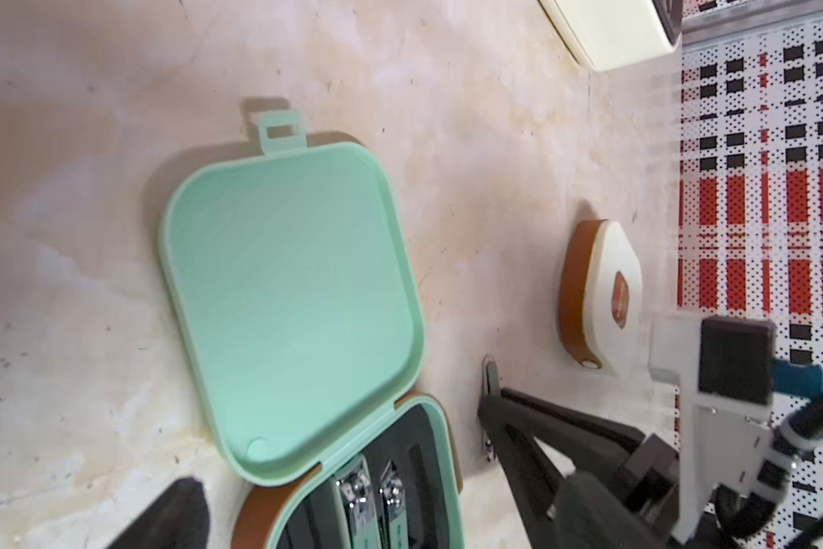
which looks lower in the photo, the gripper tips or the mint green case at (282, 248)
the gripper tips
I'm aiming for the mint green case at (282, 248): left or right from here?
left
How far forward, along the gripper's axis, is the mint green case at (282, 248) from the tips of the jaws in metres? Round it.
0.10 metres
